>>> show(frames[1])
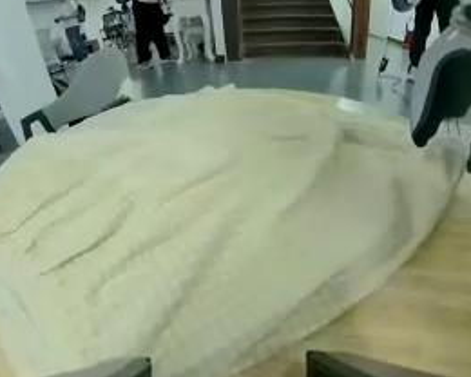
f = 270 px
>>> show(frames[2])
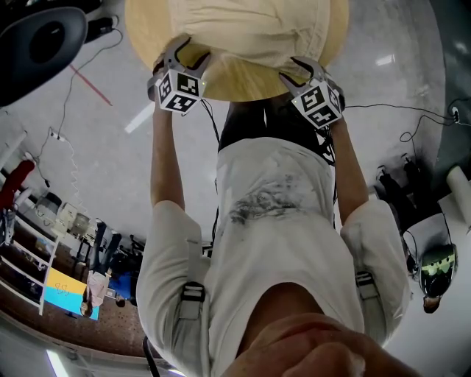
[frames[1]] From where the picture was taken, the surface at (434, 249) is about fourteen centimetres away.
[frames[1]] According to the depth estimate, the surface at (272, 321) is twelve centimetres from the camera.
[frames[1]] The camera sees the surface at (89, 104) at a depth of one hundred nine centimetres.
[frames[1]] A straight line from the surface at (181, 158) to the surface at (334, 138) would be fourteen centimetres long.
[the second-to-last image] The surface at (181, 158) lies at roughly twenty-four centimetres from the camera.
